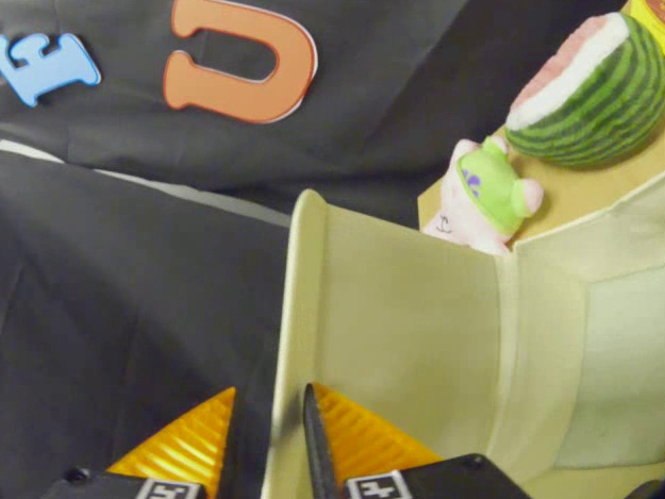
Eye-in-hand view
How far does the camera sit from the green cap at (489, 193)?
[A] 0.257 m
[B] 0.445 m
[B]
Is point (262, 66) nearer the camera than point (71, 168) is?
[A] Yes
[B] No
[A]
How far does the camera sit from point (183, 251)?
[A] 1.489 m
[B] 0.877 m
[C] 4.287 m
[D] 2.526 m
[B]
